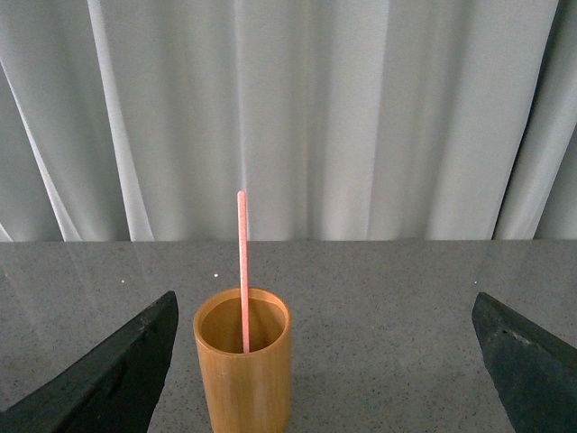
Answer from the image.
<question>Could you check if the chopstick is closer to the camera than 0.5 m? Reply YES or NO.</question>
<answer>YES</answer>
